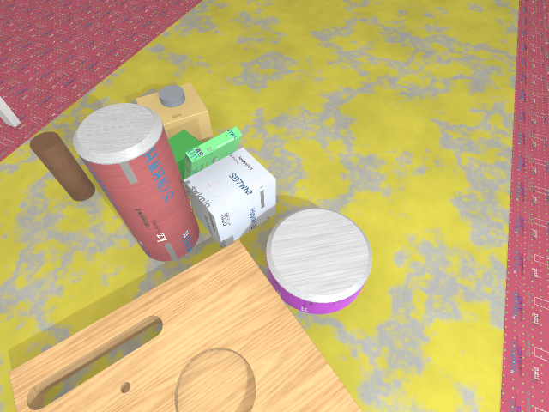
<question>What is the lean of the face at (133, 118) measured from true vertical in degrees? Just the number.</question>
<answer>90</answer>
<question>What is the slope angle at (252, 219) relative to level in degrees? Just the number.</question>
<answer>90</answer>
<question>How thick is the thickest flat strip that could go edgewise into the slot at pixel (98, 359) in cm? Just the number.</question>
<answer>1.7</answer>
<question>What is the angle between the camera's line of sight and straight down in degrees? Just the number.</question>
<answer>36</answer>
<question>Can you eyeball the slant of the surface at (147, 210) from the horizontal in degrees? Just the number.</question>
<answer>90</answer>
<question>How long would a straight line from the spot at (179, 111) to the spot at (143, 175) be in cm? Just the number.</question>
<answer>17.8</answer>
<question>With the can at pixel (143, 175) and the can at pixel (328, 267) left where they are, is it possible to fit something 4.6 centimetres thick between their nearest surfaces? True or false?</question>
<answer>True</answer>
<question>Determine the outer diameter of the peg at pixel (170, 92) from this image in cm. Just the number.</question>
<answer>2.7</answer>
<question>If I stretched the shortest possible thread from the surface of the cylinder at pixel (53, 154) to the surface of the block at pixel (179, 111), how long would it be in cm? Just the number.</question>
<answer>7.4</answer>
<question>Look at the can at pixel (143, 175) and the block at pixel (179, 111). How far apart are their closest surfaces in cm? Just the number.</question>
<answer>8.7</answer>
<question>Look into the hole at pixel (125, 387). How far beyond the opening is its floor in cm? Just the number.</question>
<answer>0.6</answer>
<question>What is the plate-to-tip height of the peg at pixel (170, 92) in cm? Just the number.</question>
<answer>0.9</answer>
